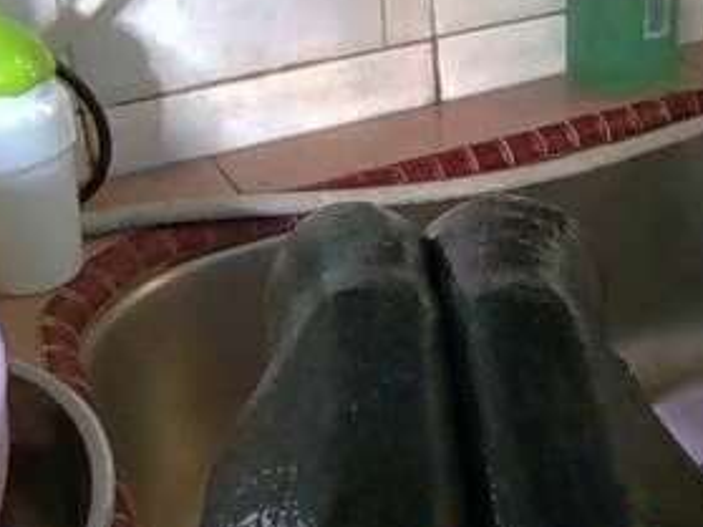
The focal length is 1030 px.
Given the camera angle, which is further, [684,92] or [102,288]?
[684,92]

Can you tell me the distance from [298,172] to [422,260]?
0.398 m

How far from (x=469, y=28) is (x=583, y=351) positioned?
0.497 metres

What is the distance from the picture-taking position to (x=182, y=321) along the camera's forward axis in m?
0.415

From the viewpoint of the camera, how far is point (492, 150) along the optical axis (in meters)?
0.491

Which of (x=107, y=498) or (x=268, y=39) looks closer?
(x=107, y=498)

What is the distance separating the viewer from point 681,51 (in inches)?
23.57

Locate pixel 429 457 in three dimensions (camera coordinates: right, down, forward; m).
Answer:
(0.005, 0.012, 0.064)

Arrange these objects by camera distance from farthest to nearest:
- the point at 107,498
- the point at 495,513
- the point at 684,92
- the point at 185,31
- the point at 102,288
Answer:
the point at 684,92 > the point at 185,31 > the point at 102,288 > the point at 107,498 > the point at 495,513

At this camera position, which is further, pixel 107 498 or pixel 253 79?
pixel 253 79

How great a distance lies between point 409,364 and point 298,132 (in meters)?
0.464

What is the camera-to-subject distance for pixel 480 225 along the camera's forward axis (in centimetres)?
9.5

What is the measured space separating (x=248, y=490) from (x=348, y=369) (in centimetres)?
1.0

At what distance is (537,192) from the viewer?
47.7 centimetres

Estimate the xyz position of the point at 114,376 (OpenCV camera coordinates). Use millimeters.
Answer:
(-87, 42, 377)

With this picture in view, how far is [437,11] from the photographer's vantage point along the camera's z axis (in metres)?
0.536

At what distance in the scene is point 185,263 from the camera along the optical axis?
0.422 m

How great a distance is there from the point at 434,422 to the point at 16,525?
0.215 metres

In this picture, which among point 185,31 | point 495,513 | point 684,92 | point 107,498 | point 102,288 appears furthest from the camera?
point 684,92

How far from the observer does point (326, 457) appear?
0.207ft

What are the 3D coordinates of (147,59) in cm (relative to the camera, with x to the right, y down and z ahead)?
(-9.8, -9.8, 48.0)

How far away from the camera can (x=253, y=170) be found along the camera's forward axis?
0.490 metres
